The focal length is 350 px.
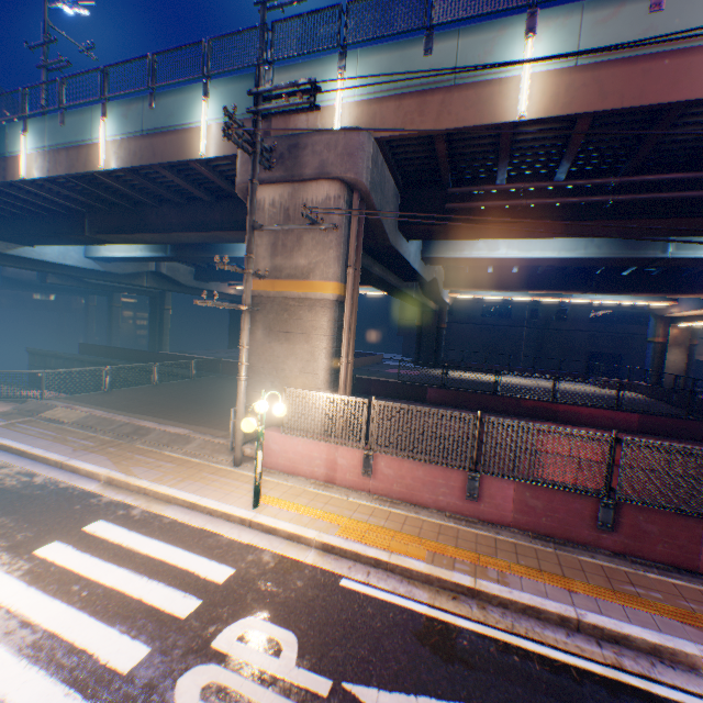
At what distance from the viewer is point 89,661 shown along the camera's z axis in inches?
159

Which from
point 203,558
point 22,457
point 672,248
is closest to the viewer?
point 203,558

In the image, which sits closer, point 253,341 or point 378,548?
point 378,548

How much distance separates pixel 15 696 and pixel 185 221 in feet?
56.6

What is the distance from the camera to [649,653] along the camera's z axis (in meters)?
4.68

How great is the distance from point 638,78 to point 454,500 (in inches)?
407

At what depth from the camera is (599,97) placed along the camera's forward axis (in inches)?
324

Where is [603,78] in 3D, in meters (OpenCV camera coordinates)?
(5.87, -6.36, 8.19)

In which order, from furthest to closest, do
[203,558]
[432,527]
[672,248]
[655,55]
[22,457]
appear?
[672,248]
[22,457]
[655,55]
[432,527]
[203,558]

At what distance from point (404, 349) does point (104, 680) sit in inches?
2109

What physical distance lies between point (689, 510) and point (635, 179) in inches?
373

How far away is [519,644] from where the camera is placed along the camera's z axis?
4.70m

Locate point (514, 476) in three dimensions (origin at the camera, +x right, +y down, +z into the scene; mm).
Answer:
(3227, 2466, 6953)

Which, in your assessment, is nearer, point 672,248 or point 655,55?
point 655,55

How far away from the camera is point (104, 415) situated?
11969 mm

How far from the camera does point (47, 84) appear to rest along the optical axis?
1471 centimetres

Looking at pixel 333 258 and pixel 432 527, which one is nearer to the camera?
pixel 432 527

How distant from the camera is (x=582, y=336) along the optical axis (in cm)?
4378

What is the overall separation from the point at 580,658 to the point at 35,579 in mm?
7682

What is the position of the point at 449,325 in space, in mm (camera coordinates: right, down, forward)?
(13853, -3637, 49531)

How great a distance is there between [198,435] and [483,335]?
44.0m

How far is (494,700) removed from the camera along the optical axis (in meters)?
3.95

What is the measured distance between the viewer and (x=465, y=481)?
24.5 ft
